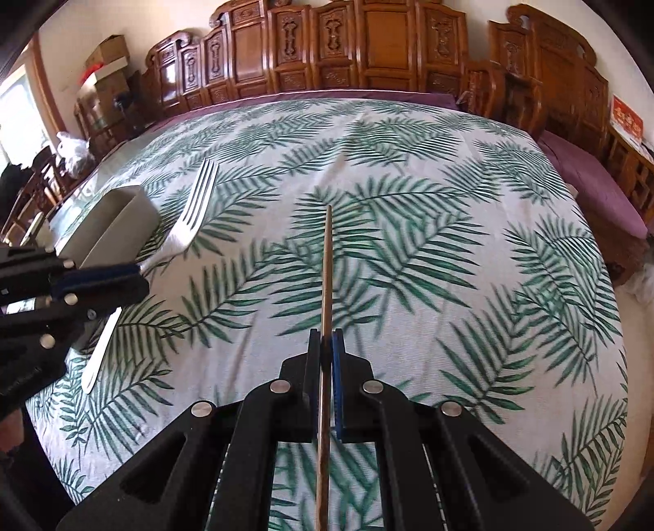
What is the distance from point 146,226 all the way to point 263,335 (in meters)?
0.211

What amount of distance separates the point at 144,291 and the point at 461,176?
0.319 meters

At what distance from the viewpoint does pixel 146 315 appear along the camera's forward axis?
18.4 cm

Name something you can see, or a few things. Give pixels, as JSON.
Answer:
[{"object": "single wooden chopstick", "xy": [327, 266]}, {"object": "fork", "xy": [196, 213]}]

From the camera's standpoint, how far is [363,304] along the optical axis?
0.170m

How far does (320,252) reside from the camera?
0.659 feet

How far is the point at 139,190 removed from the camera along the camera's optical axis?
0.219 m

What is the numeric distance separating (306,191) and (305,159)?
7.4 cm

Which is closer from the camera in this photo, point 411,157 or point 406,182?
point 406,182

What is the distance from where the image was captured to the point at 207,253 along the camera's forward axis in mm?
217

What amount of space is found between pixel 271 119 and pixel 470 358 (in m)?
0.500

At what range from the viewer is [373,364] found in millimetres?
145

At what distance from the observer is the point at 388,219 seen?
0.705 feet

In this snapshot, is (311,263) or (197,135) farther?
(197,135)

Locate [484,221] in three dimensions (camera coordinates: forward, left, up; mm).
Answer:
(203, -153, 52)

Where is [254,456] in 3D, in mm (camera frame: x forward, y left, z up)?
(50, 18, -46)

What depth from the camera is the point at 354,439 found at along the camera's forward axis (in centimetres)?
6.6

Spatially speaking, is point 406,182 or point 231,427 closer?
point 231,427
